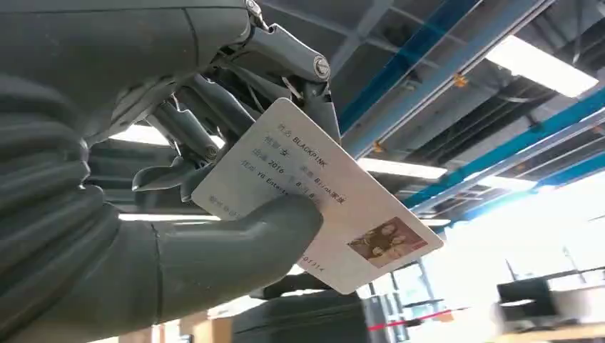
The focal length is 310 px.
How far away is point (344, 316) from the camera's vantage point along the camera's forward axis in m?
0.56

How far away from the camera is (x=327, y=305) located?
0.56 m

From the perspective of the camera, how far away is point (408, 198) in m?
4.37

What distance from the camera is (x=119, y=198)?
351.8 centimetres
